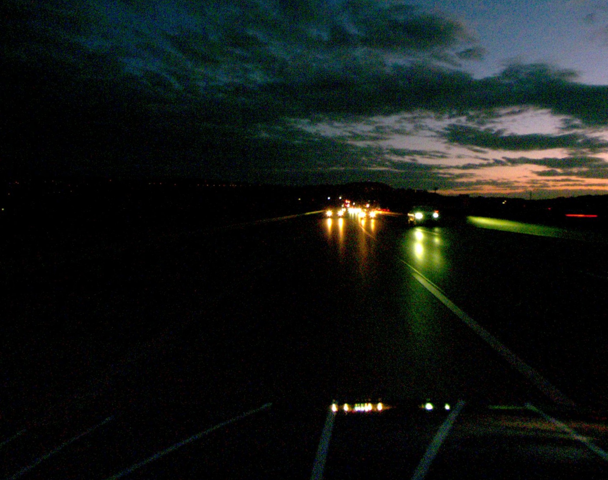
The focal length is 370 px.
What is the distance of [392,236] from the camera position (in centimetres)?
2024

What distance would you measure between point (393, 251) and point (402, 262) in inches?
98.8

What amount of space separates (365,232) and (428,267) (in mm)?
13911

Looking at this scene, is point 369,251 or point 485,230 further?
point 485,230

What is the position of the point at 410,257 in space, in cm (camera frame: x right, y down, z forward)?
(351, 56, 1199)

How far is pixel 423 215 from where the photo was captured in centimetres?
3243

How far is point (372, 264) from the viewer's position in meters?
10.7

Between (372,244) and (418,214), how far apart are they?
17.9m

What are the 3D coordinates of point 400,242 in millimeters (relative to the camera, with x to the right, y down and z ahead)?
(4478, 113, 16890)

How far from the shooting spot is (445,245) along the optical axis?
49.6 ft

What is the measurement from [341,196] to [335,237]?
142 ft

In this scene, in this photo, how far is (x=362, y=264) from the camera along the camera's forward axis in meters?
11.1

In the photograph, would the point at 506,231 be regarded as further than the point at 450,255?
Yes

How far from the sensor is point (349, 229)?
27272 mm

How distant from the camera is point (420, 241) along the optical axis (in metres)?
17.1

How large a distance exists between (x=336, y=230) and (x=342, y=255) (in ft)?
44.4

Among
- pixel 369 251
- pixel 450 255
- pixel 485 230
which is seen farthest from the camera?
pixel 485 230

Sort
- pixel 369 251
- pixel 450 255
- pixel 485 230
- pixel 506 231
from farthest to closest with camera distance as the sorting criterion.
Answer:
1. pixel 485 230
2. pixel 506 231
3. pixel 369 251
4. pixel 450 255

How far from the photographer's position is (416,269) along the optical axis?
9749 millimetres

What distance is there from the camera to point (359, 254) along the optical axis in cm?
1328

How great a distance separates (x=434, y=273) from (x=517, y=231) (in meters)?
13.7

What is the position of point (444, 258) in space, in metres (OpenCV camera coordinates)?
(4.45, 0.58, 11.45)
